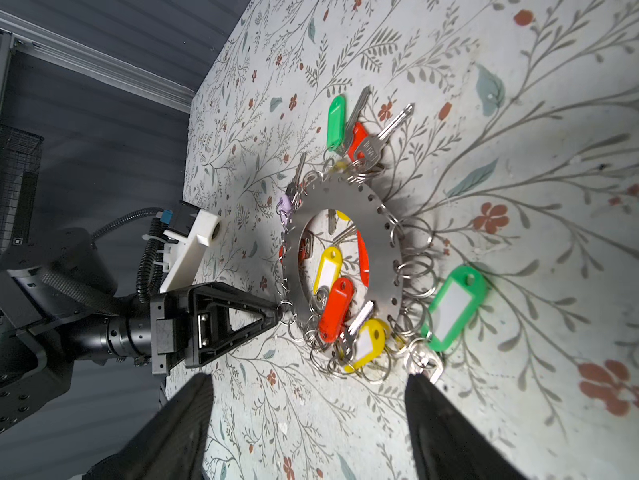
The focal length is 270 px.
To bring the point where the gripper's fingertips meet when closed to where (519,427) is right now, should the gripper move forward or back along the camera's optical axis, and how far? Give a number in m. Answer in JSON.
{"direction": "forward", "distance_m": 0.033}

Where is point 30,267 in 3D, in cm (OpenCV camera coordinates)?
(-22.3, 2.0, 19.8)

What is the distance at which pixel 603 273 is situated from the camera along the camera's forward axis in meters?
0.112

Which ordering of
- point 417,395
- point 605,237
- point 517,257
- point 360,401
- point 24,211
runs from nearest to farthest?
point 417,395
point 605,237
point 517,257
point 360,401
point 24,211

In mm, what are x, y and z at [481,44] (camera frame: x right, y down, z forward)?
(91, -104, 154)

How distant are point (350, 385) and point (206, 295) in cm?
14.3

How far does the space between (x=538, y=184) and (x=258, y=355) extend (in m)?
0.295

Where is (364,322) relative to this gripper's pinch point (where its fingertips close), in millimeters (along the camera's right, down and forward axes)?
(35, 6, 95)

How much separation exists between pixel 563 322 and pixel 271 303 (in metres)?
0.222

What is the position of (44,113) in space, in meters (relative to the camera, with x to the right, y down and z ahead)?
(-0.619, -0.267, 0.573)

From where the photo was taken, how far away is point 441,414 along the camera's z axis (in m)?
0.075

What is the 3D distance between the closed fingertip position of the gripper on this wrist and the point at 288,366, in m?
0.190

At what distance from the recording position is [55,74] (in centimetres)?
58.8

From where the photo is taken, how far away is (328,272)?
23.1 centimetres

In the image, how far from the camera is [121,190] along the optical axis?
2.166ft

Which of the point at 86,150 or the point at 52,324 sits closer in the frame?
the point at 52,324

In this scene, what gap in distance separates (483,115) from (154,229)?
28.1 centimetres

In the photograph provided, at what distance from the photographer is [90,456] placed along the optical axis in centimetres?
60.7

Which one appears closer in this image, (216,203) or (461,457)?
(461,457)

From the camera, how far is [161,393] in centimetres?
69.0

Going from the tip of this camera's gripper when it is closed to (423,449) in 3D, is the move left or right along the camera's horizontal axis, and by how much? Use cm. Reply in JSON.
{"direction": "right", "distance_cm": 3.6}

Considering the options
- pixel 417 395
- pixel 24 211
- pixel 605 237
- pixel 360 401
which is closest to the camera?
pixel 417 395

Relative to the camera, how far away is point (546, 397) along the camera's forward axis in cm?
12.2

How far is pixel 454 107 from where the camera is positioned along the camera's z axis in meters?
0.162

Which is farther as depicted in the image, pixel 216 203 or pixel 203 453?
pixel 216 203

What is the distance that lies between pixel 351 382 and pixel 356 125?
19.0 centimetres

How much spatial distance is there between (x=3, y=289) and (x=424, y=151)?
1.062ft
